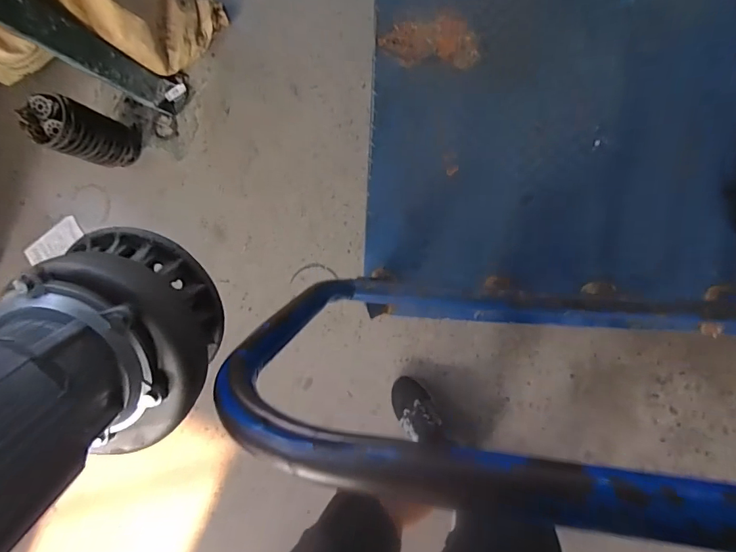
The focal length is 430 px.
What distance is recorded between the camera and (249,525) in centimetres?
134.5

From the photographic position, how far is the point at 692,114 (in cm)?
80.7

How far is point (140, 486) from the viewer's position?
161.0 cm

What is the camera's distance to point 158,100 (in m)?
1.281

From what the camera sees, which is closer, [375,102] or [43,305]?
[43,305]

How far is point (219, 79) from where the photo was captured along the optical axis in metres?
1.295

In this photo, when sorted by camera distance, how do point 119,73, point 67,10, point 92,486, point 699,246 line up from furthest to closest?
point 92,486 → point 119,73 → point 67,10 → point 699,246

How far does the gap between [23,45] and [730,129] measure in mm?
1807

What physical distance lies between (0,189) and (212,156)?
31.35 inches

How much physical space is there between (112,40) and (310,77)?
1.602 ft

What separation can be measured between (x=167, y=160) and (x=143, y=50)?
11.65 inches

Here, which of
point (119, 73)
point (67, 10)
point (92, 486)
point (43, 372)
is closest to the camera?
point (43, 372)

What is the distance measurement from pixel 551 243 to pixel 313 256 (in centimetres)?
65.2

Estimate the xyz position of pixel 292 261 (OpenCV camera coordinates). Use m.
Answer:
(-0.218, -0.043, 1.262)

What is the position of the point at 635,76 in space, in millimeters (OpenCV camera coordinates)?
(552, -412, 867)

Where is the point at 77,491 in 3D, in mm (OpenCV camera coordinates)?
(-985, 732, 1500)

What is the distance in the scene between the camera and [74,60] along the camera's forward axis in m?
1.049

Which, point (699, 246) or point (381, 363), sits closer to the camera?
point (699, 246)

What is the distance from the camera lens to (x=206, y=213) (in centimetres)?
129.4

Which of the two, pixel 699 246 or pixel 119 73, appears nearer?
pixel 699 246

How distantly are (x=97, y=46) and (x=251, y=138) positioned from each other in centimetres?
40.8

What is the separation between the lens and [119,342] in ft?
1.035

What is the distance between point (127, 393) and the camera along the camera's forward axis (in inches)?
12.84
